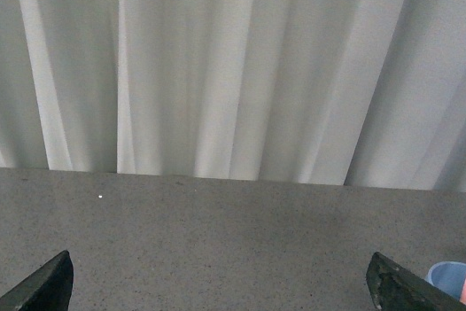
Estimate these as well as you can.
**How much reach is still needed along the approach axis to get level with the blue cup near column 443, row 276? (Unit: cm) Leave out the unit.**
18.4

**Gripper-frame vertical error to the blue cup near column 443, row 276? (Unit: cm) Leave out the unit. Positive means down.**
18.2

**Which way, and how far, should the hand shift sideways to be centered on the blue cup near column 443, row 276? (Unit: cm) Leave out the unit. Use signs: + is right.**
25.3

